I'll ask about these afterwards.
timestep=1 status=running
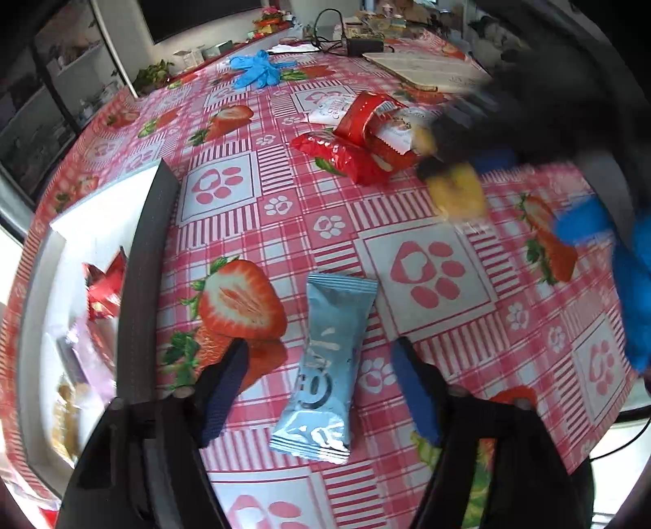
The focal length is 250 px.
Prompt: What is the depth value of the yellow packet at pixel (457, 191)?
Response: Approximately 13.6 cm

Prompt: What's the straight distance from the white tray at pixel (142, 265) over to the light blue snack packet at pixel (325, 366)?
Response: Approximately 12.9 cm

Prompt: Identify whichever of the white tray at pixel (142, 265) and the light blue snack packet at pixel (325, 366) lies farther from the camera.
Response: The white tray

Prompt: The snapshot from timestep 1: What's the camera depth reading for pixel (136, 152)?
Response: Approximately 25.1 cm

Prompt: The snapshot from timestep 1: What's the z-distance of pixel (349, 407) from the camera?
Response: Approximately 10.1 cm

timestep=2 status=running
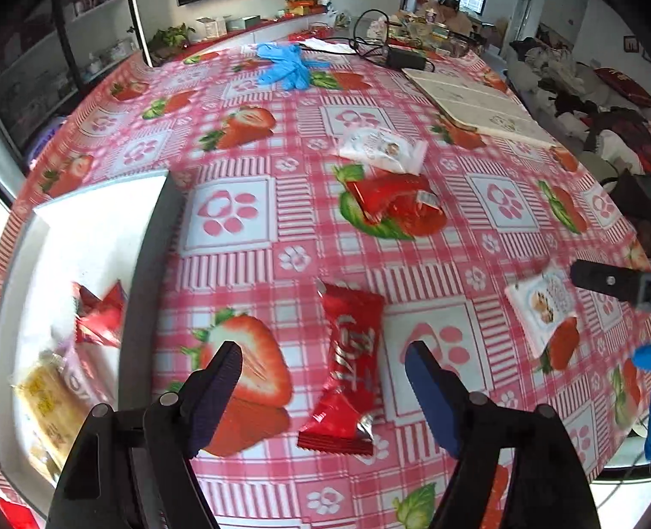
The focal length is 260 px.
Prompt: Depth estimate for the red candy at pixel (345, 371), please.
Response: Approximately 11.6 cm

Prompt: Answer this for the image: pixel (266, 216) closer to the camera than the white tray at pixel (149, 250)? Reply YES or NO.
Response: NO

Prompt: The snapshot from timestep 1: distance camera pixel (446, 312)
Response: Approximately 12.6 cm

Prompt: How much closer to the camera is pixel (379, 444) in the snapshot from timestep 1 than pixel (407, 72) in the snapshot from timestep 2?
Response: 23.0 cm

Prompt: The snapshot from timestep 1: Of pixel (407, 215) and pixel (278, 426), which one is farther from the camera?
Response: Pixel (407, 215)

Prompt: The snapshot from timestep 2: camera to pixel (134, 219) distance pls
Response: Approximately 17.6 cm

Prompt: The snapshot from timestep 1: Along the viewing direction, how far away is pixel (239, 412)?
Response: Approximately 11.2 cm

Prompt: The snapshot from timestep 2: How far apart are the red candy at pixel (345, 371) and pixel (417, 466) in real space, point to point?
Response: Approximately 7.8 cm

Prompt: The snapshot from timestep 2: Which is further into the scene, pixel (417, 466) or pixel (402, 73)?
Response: Pixel (402, 73)

